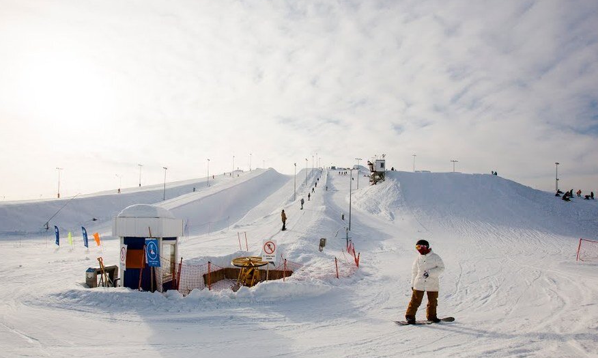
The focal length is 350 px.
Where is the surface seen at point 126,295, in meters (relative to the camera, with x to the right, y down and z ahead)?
(-4.89, 3.31, 9.70)

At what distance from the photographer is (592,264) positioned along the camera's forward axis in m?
20.0

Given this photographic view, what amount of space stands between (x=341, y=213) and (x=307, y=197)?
44.0 ft

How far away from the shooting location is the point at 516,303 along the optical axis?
10.5 meters

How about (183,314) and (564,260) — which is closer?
(183,314)

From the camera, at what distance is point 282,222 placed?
29618mm

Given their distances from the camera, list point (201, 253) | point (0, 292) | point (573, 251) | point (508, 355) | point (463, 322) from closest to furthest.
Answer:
point (508, 355), point (463, 322), point (0, 292), point (201, 253), point (573, 251)

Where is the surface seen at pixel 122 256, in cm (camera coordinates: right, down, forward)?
(-637, 281, 1232)

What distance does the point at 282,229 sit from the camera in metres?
28.0

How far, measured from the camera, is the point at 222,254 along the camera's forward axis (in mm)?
18997

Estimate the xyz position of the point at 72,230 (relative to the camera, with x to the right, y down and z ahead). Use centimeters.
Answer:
(-2770, 635, 4149)

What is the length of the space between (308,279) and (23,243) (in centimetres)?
3215

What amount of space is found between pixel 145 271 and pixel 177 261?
5.89ft

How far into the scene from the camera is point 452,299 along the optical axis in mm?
11117

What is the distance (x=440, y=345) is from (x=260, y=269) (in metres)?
10.6

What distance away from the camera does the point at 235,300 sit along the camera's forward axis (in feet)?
33.3

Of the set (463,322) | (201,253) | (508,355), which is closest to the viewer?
(508,355)

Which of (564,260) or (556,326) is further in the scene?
(564,260)

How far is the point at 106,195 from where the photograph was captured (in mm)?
56518

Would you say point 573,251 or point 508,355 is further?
point 573,251

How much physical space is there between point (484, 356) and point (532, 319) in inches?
139

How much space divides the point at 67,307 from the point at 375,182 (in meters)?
46.5

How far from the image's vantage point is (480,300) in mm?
10917
